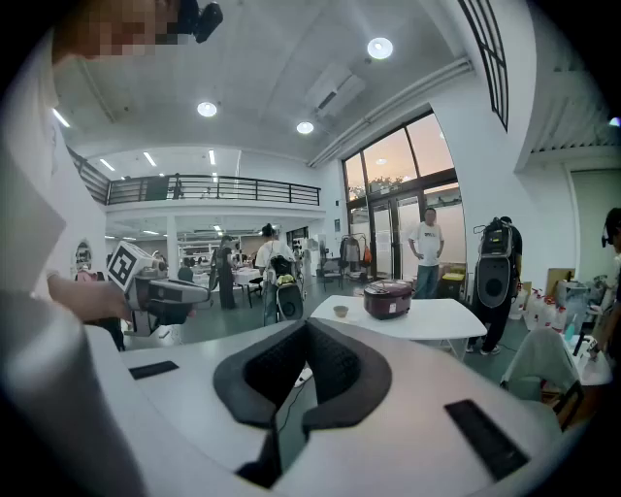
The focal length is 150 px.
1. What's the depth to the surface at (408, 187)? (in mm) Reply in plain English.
The distance from the camera to the surface at (408, 187) is 3228 millimetres.
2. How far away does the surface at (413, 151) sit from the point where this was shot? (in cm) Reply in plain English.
The estimated depth of the surface at (413, 151) from the camera is 293.8 centimetres.
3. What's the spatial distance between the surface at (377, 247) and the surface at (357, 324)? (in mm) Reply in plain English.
The direct distance between the surface at (377, 247) and the surface at (357, 324) works out to 3884 millimetres.
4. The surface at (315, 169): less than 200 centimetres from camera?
nope
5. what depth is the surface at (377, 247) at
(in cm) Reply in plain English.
The surface at (377, 247) lies at roughly 424.8 centimetres from the camera.
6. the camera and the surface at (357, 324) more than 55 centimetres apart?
yep
